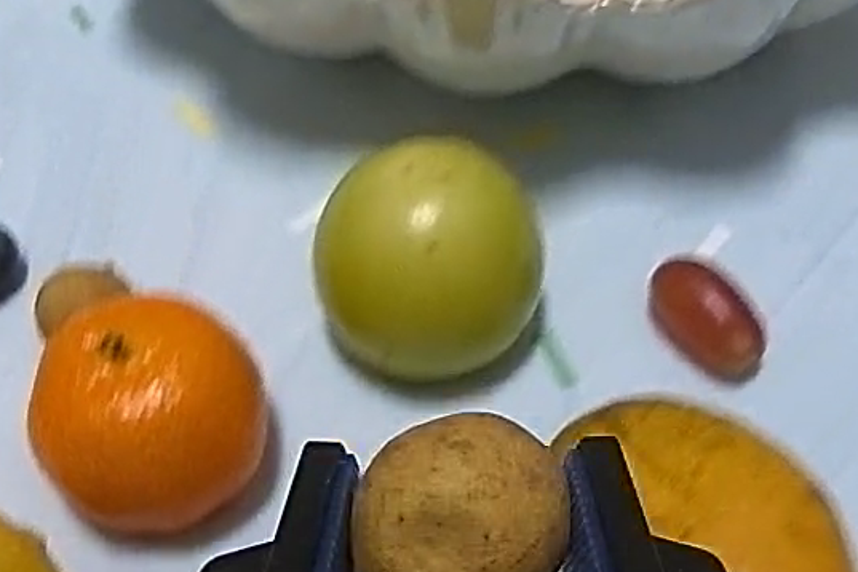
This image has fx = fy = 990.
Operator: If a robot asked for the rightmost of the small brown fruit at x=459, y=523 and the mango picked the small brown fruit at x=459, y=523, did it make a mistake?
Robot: Yes
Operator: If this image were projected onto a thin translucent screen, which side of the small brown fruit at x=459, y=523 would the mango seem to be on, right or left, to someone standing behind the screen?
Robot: Left
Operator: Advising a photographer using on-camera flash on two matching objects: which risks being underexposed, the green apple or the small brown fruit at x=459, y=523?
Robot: The green apple
